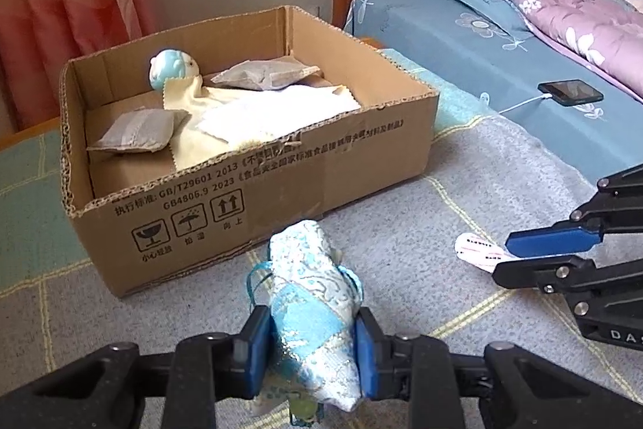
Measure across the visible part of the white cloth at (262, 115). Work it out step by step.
True span ≈ 13.9 cm
Edges: (197, 127), (354, 99)
Span in the image = √((354 - 197)² + (127 - 99)²) = 159 px
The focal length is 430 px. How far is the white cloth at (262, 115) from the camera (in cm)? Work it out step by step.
Depth = focal length × true span / span in the image = 430 × 13.9 / 159 = 37.6 cm
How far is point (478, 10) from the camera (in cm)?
97.2
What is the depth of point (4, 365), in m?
0.205
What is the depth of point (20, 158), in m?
0.352
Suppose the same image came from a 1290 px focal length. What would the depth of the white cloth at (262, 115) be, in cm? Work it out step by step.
Depth = focal length × true span / span in the image = 1290 × 13.9 / 159 = 112.8 cm
